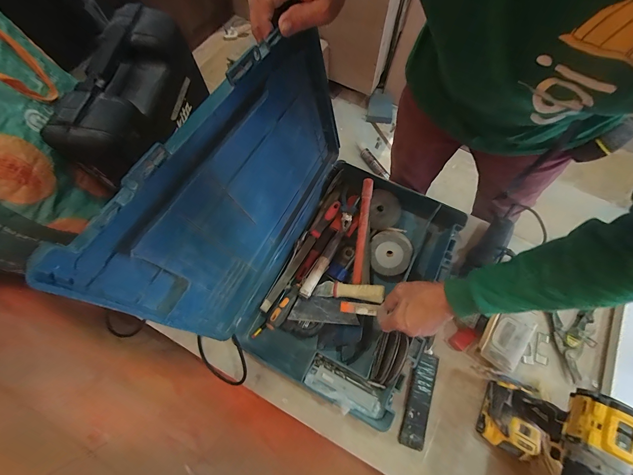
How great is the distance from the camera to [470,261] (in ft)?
2.12

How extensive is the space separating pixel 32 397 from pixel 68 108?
16.79 inches

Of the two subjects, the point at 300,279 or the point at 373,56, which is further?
the point at 373,56

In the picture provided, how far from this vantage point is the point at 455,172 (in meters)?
1.35

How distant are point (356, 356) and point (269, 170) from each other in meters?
0.43

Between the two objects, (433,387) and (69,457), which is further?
(433,387)

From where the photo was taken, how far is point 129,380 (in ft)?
1.65

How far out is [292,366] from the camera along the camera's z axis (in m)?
0.60

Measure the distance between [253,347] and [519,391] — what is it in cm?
53.0

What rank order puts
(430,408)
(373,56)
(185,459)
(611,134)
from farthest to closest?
(373,56)
(430,408)
(611,134)
(185,459)

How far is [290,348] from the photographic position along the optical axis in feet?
2.05

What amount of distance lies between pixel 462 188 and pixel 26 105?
4.838 feet

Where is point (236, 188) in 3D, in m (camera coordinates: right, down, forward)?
(-0.130, -0.080, 0.457)

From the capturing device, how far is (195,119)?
342 millimetres

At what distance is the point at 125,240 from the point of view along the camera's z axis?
0.34m

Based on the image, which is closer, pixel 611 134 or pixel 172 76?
pixel 611 134

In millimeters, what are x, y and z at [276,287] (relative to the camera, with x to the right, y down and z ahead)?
(-90, 113, 633)

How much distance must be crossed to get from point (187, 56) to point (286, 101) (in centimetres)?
31.7

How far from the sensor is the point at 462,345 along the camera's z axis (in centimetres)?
59.7

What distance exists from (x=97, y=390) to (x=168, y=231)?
0.29 metres

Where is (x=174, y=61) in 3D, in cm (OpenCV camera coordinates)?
(-29.4, -36.4, 58.0)

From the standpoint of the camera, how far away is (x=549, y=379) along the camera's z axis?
57.5 cm

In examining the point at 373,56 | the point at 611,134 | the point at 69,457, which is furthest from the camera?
the point at 373,56
